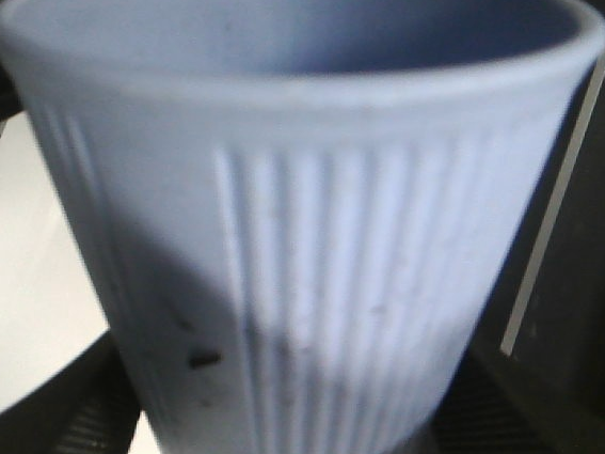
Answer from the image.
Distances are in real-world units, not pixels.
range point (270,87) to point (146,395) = 58 mm.
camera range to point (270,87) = 44 mm.
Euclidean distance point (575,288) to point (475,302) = 247 mm.
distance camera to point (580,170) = 266 mm.
